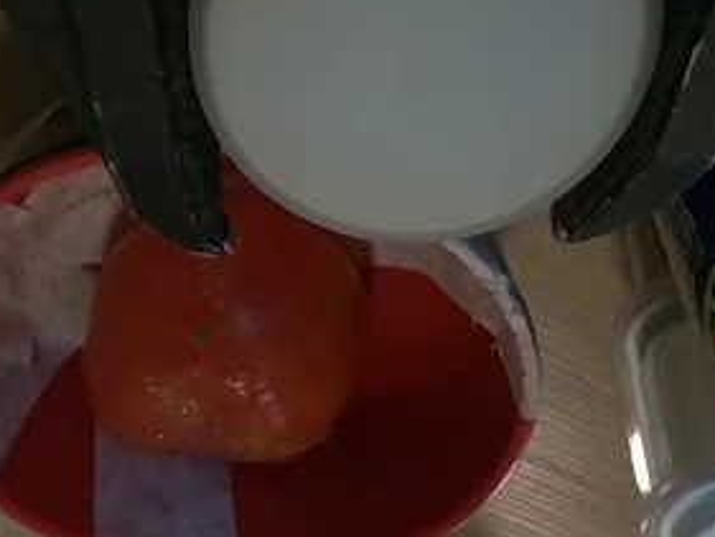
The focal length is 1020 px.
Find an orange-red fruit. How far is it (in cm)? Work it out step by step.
Position in the image: (232, 339)
Endpoints: (92, 299), (367, 334)
Span in pixels = √((367 − 92)² + (334 − 299)²) = 277 px
Actual span ≈ 6.5 cm
Depth = focal length × actual span / span in pixels = 1020 × 6.5 / 277 = 23.9 cm
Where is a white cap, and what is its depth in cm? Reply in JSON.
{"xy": [426, 8], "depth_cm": 7.2}
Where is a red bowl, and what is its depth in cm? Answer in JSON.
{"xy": [232, 474], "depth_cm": 26.1}
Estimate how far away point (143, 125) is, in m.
0.084
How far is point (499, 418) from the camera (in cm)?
21.4
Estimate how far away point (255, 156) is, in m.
0.080
